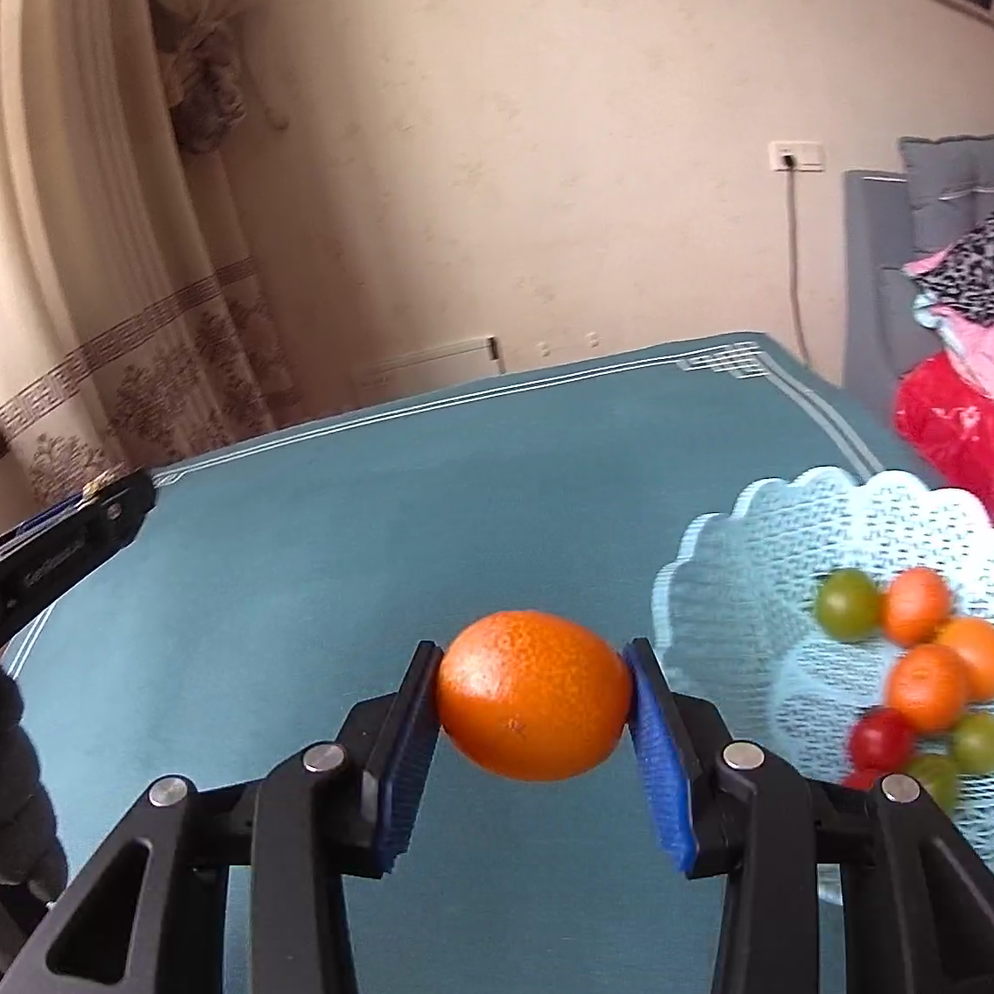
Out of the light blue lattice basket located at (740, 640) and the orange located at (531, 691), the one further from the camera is the light blue lattice basket.
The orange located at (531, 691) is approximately 3.7 centimetres in width.
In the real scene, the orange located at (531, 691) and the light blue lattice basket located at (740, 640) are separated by 15.1 centimetres, point to point.
